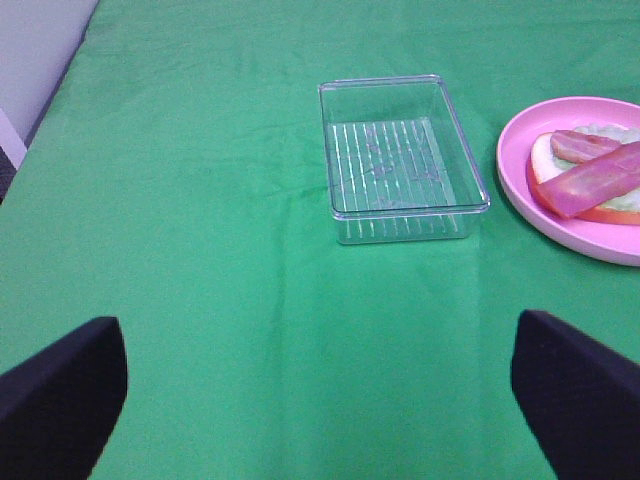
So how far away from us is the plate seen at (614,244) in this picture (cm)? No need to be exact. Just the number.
44
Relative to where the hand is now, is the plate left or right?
right
